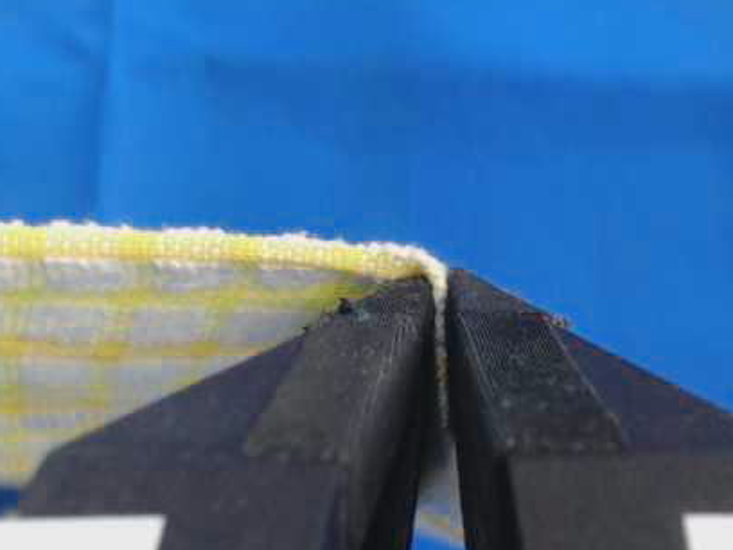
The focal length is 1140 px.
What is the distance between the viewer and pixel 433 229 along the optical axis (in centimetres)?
26.7

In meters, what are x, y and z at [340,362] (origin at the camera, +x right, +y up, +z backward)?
(-0.002, -0.008, -0.109)

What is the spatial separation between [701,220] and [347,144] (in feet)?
0.292

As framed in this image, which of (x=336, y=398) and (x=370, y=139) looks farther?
(x=370, y=139)

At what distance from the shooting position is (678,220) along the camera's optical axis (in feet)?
0.909

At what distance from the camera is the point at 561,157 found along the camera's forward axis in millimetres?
281

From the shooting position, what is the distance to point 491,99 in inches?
11.30

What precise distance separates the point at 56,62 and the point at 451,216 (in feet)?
0.332

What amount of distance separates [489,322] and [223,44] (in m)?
0.180

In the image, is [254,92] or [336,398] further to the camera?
[254,92]

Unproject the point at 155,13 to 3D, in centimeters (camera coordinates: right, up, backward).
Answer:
(-5.2, 6.5, -28.6)

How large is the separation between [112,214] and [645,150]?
0.131 metres

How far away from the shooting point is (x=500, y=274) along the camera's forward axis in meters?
0.264

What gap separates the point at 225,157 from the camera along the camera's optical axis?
269mm

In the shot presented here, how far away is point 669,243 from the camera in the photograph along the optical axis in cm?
27.4

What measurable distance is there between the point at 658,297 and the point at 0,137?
0.156 m

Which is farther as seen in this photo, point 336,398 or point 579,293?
point 579,293

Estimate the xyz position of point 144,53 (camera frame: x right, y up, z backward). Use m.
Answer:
(-0.054, 0.054, -0.280)

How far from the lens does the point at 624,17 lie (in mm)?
305

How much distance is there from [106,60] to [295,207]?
6.0 centimetres

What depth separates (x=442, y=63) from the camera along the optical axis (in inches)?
11.44
